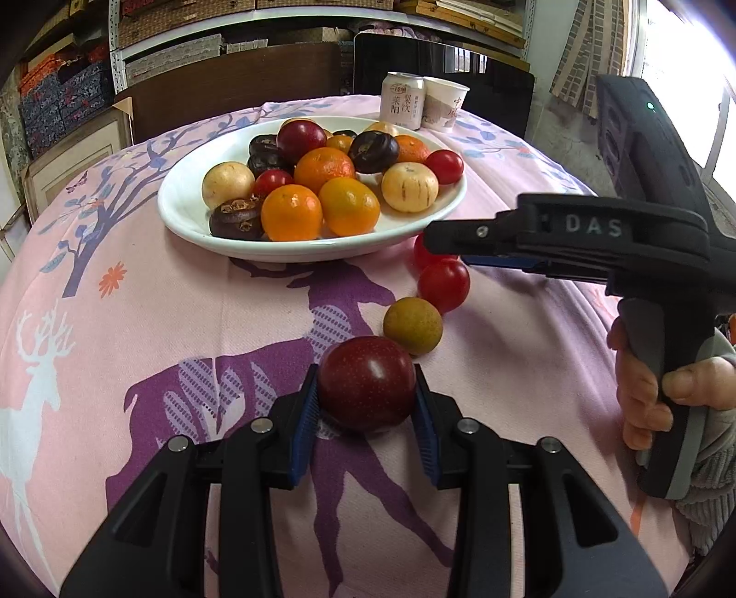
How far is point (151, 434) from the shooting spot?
0.099 m

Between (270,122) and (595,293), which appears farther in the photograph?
(270,122)

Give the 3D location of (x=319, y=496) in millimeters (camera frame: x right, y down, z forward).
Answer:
(-18, 79, 96)

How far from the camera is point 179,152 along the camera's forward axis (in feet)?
0.971

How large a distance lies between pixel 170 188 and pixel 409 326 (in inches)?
8.15

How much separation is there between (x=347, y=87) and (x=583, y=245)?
1.168 m

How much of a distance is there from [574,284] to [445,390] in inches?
5.93

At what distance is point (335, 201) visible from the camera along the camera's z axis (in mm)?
156

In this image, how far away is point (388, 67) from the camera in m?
2.070

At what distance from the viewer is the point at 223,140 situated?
24.0 cm

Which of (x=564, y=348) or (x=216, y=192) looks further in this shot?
(x=216, y=192)

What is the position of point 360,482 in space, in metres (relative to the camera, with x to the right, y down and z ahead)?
(-0.001, 0.075, 0.101)

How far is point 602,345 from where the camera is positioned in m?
0.146

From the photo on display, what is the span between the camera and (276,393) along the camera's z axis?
0.123 m

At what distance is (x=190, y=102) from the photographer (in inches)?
27.32

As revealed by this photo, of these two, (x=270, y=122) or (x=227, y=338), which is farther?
(x=270, y=122)

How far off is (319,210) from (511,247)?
10.3 cm
